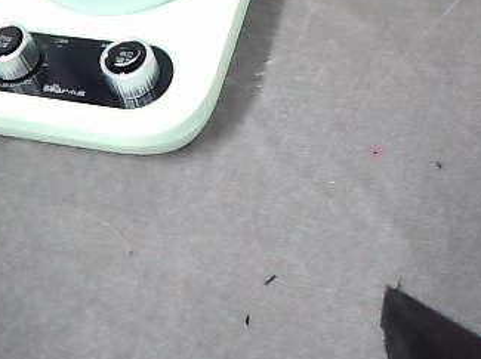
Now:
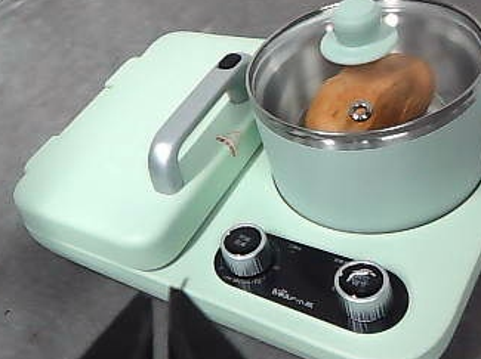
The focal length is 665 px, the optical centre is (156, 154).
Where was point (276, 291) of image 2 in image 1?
[47, 88]
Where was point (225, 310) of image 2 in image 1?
out of view
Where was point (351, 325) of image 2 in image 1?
[123, 104]
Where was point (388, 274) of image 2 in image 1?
[151, 48]
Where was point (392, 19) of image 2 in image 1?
out of view
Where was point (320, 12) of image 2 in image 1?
out of view
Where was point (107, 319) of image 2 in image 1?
out of view
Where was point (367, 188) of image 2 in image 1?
out of view
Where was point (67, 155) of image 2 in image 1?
out of view
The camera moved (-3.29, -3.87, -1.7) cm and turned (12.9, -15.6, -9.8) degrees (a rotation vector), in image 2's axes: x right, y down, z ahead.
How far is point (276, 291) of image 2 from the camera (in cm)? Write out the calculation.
In image 1: (47, 88)
Lens distortion: small
Corrected for the turn = (47, 88) rotated by (-12.9, 15.6, 9.8) degrees = (229, 237)
Parallax in y = 237 - 291 = -54 px
Pixels from centre = 237 - 154 = 83 px
Depth = (focal length × move down - pixels from centre × move ahead) / parallax = (665 × (-3.87) - 83 × (-1.7)) / (-54) = (-2573.55 - (-141.1)) / (-54) = -2432.45 / (-54) = 45.0 cm
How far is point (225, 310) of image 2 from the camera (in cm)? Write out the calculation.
In image 1: out of view, so can't triangulate
Estimated depth ≈ 45.3 cm
